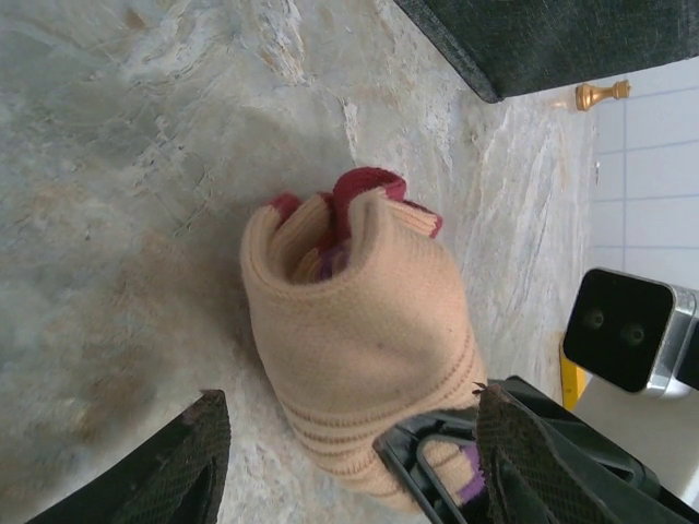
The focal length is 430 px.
How far away along the pointing direction is the peach sock at (362,317) from the gripper fingertips in cm? -> 0.9
Please give the horizontal and the vertical move that line up the jaws with the peach sock at (362,317). Measure in cm. Use signs: + is left and up. -> -0.2, 1.9
